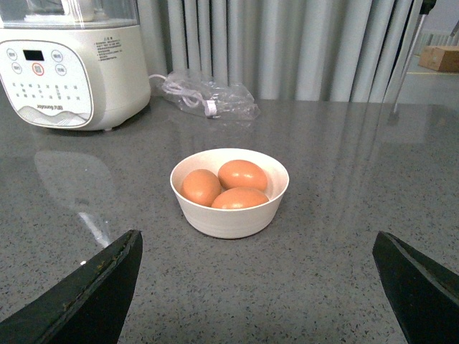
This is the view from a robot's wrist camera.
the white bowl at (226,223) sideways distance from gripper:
0.4 in to the left.
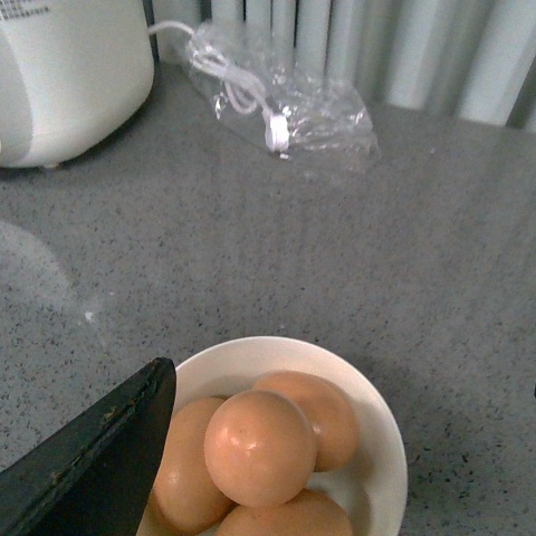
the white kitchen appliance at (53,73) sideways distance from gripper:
7.5 in to the left.
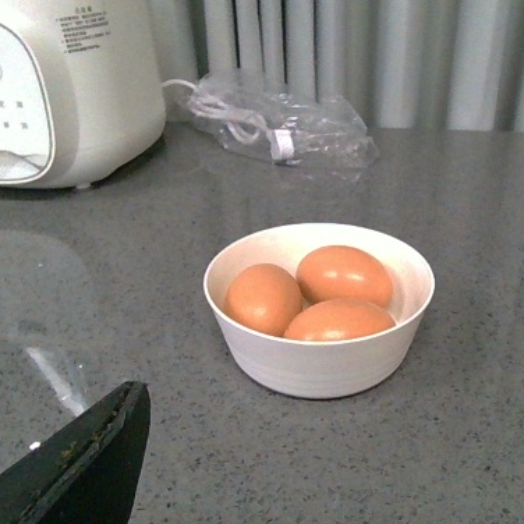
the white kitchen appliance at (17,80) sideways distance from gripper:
9.6 in to the left.
